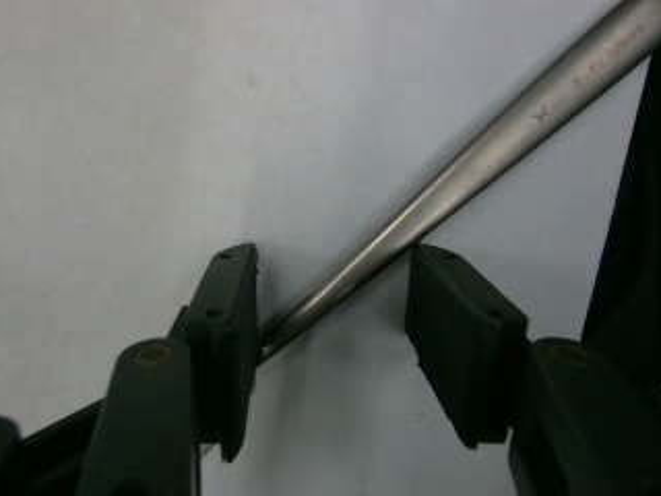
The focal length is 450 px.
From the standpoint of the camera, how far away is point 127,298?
106 millimetres

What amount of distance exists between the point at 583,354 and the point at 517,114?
0.06 m

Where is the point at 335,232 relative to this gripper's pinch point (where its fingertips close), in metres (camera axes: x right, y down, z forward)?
(0.000, -0.011, -0.007)

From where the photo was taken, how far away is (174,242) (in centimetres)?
10.5

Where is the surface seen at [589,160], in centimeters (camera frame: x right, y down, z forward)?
(6.0, -2.1, 10.9)

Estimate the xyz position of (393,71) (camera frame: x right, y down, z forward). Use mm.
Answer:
(14, -40, 103)

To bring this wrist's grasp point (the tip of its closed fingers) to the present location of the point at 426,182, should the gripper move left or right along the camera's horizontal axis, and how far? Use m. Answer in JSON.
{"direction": "right", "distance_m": 0.021}

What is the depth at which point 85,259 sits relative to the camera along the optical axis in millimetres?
104

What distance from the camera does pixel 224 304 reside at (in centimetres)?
7.1

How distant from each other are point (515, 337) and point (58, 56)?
0.11 m

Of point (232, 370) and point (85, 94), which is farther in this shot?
point (85, 94)

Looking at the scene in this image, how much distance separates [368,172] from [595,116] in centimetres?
5.4

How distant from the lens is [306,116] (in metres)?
0.10

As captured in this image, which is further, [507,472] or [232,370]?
[507,472]

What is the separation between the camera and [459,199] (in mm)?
107

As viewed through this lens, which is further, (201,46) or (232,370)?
(201,46)

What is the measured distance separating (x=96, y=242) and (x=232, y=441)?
0.204 feet

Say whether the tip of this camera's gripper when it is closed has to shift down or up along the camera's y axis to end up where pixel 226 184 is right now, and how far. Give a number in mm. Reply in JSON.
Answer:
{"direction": "up", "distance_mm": 22}

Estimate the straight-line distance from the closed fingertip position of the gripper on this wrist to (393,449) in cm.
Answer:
4.6

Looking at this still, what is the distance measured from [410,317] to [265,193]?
0.04 m

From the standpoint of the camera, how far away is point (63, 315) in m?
0.10

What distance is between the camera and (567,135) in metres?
0.11

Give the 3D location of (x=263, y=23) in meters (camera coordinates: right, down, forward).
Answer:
(-0.015, -0.051, 0.100)

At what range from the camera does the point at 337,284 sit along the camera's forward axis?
0.353 ft
